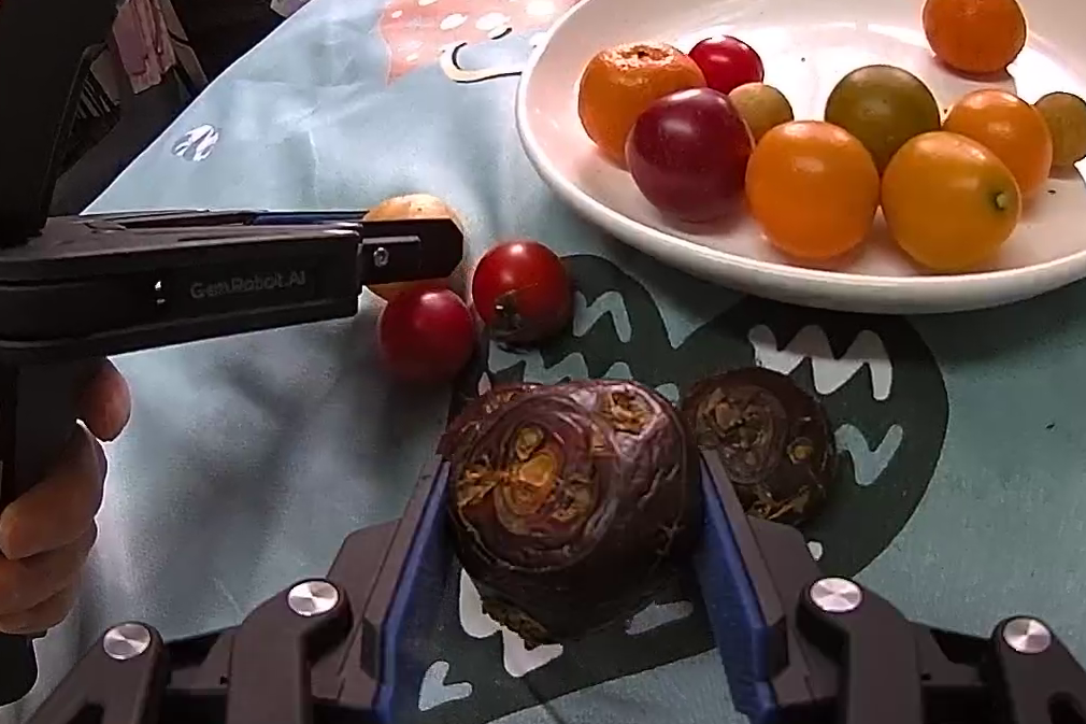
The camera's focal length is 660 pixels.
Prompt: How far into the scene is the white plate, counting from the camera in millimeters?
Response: About 284 millimeters

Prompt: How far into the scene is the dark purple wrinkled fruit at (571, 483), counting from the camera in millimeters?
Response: About 103 millimeters

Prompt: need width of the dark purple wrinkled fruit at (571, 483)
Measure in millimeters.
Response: About 41 millimeters

